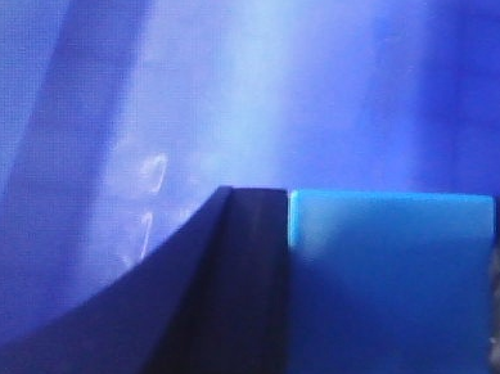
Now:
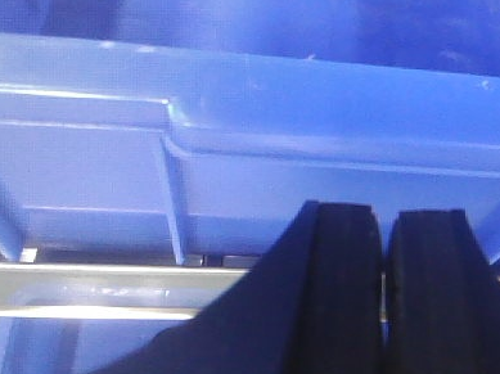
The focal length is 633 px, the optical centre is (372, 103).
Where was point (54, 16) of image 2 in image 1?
[13, 201]
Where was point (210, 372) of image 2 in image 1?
on the gripper
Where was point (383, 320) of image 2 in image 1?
on the gripper
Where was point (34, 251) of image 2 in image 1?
out of view
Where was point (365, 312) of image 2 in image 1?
on the gripper
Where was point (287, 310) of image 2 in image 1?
on the gripper
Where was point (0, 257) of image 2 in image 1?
out of view
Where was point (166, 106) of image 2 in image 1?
out of view
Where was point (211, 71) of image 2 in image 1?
out of view
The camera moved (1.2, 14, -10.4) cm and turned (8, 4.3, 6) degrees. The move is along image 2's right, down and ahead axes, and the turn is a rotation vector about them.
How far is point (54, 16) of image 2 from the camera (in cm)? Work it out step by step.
Same point in image 1: (13, 201)
Lens distortion: small
With the camera's turn undone = (13, 201) rotated by (-8, -4.3, -6) degrees = (-50, 345)
Shift in y = 345 - 16 = 329 px
Pixels from centre = 345 - 103 = 242 px
Depth = (focal length · move down - pixels from centre · move ahead) / shift = (633 · 14 - 242 · (-10.4)) / 329 = (8862 - (-2516.8)) / 329 = 11378.8 / 329 = 34.6 cm
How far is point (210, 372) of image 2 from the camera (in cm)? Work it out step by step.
Same point in image 1: it moves with the camera, so can't triangulate
Depth ≈ 6.6 cm
